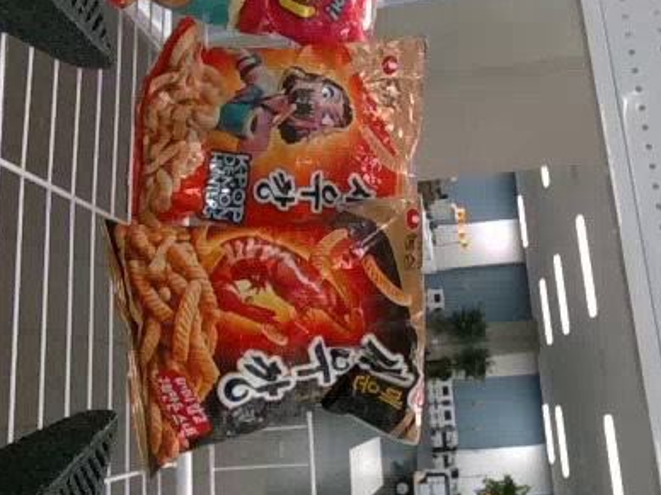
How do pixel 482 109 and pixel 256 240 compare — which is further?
pixel 482 109

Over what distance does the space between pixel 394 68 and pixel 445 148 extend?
5.430 ft

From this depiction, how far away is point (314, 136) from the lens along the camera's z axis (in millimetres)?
482

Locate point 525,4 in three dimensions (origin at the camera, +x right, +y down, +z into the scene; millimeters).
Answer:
(479, -600, 1602)

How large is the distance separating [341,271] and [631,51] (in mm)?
302

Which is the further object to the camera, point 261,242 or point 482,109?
point 482,109

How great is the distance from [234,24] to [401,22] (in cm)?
124.2

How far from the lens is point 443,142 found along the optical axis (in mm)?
2046

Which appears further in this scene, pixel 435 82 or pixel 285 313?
pixel 435 82

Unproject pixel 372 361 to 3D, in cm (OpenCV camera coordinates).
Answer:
(2.9, 7.7, 45.3)

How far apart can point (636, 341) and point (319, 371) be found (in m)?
0.228

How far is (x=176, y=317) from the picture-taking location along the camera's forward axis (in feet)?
1.422

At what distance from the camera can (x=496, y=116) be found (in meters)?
1.882

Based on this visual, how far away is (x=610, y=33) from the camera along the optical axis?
526 mm

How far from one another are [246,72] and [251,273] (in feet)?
0.514

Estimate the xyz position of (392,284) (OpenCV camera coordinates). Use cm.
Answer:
(4.2, 2.5, 44.9)

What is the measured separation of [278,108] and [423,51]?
125 millimetres

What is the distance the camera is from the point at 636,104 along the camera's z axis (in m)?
0.505

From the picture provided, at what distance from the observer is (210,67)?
498mm

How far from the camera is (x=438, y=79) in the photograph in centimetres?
165.1

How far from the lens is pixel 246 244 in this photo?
17.31 inches
